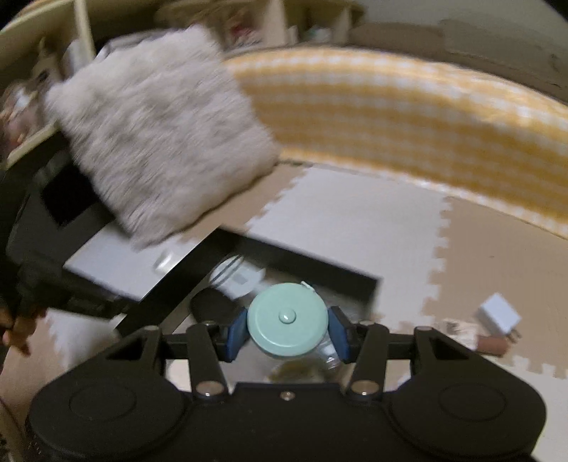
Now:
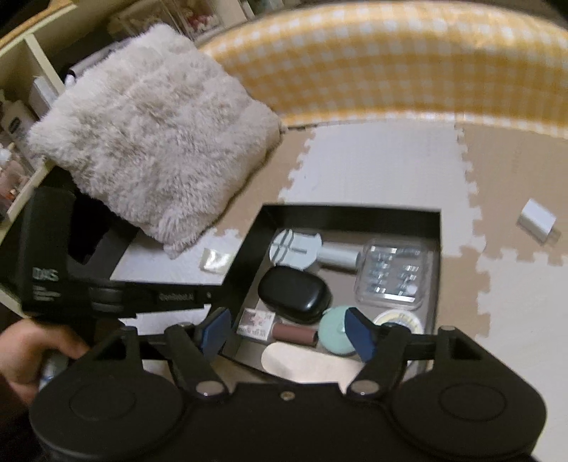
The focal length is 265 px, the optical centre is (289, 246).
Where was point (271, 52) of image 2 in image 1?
[284, 82]
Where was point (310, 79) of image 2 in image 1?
[315, 118]
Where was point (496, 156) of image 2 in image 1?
[478, 238]
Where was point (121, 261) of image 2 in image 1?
[91, 240]
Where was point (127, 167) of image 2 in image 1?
[119, 153]
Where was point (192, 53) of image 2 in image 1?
[213, 64]
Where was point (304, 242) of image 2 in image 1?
[247, 273]
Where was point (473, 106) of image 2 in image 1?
[470, 182]
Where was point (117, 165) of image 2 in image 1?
[111, 148]
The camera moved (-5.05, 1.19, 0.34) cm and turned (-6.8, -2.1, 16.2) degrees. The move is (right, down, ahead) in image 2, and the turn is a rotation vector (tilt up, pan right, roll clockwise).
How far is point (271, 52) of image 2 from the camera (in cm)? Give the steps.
Same point in image 1: (284, 82)
Lens distortion: too large to triangulate
Estimated depth ~ 37.9 cm
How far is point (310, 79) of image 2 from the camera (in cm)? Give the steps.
Same point in image 1: (315, 118)
Lens distortion: too large to triangulate
Estimated depth ~ 42.1 cm
